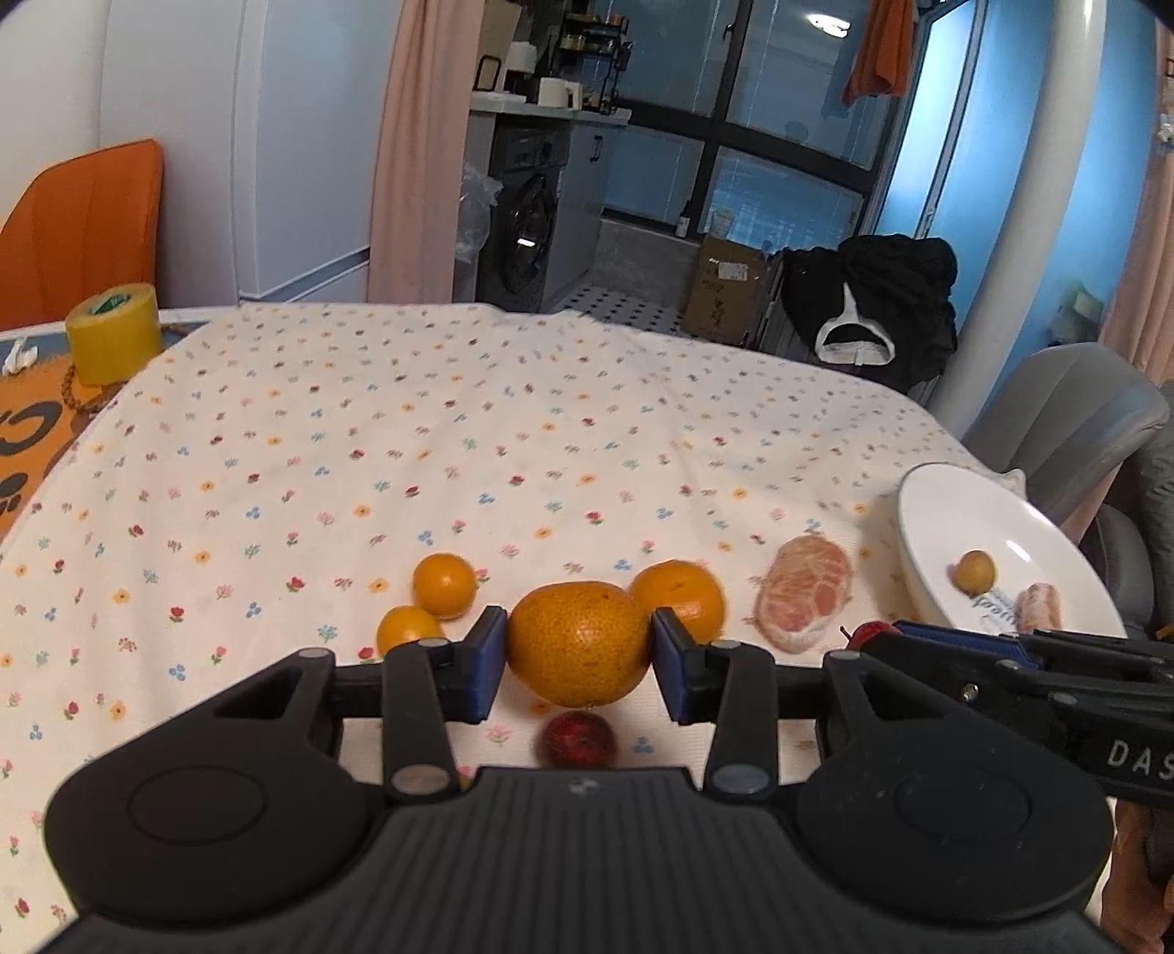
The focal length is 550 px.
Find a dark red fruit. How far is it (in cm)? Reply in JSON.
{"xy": [577, 740], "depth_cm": 15.9}
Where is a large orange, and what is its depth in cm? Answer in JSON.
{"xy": [577, 641], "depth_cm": 13.7}
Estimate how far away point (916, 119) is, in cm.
159.2
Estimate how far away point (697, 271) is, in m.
2.27
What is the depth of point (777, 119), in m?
2.04
